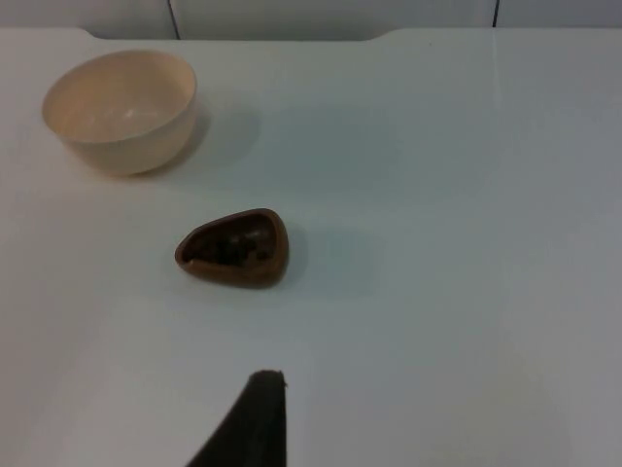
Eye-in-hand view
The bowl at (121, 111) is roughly 140 mm across.
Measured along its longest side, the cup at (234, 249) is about 94 mm.
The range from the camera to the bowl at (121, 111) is 626 mm.
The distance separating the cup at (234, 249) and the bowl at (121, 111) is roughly 235 mm.
